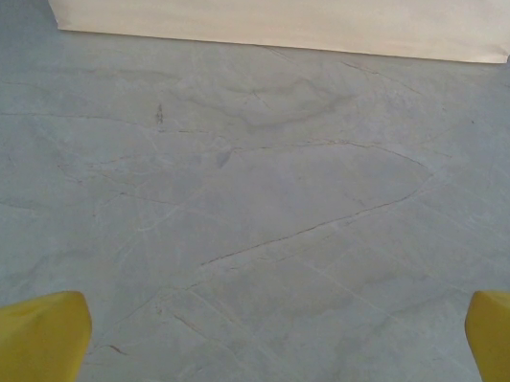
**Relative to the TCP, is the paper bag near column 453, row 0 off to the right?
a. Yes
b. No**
a

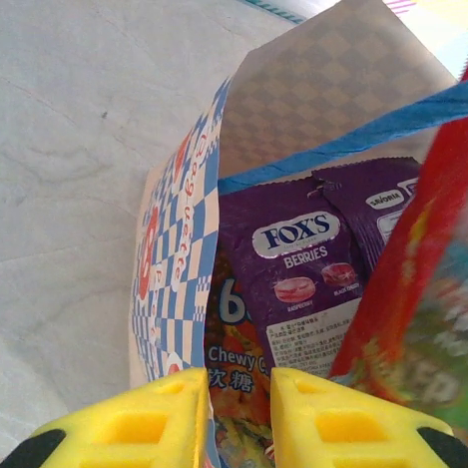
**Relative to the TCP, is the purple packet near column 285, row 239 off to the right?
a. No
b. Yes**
b

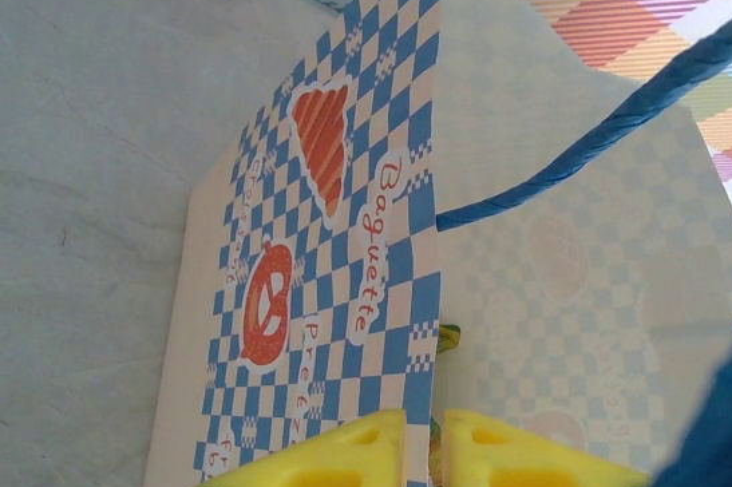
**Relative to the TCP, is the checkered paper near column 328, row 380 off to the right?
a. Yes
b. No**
b

